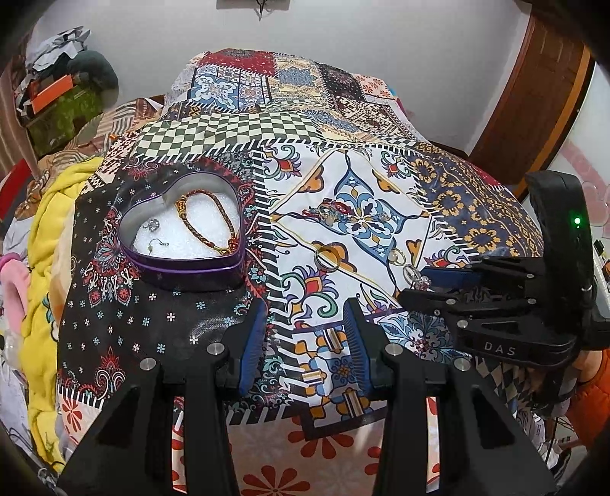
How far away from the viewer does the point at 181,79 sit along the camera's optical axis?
458mm

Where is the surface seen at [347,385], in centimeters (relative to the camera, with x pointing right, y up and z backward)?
(2.5, -8.5, -12.3)

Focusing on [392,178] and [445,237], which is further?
[392,178]

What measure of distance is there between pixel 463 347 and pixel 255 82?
2.330ft

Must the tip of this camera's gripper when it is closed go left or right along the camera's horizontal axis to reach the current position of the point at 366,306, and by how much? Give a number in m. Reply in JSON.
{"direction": "right", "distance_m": 0.046}

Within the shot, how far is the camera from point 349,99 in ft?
1.978

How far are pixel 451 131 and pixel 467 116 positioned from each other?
0.234 meters

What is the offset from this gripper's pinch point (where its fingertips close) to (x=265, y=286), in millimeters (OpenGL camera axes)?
(-28, 6, -33)

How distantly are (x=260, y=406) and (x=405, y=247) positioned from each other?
18.8 cm

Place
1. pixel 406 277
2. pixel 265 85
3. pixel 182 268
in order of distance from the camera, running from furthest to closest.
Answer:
pixel 265 85, pixel 406 277, pixel 182 268

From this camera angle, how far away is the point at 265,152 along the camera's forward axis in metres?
0.241

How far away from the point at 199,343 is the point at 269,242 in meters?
0.095

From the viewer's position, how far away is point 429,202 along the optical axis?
0.266m

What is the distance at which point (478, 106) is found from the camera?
1.407 meters

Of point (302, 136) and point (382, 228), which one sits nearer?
point (382, 228)

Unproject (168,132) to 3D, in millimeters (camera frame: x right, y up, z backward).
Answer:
(-183, 151, -247)

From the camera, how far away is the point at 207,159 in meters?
0.236

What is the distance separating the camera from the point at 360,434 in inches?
4.02

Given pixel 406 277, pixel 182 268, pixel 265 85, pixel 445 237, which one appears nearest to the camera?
pixel 182 268

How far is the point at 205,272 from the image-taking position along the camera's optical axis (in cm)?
13.5

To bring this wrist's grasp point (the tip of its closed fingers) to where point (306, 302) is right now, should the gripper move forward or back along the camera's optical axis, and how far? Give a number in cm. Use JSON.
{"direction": "forward", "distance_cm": 3.2}

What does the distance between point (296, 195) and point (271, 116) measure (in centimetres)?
14.6

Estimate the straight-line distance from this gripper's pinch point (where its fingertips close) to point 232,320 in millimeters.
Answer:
49

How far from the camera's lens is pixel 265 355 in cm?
12.9

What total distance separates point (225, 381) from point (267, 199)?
181 millimetres

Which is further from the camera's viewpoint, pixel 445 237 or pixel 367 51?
pixel 367 51

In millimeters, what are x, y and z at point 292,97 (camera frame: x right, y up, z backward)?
(-33, 382, -519)
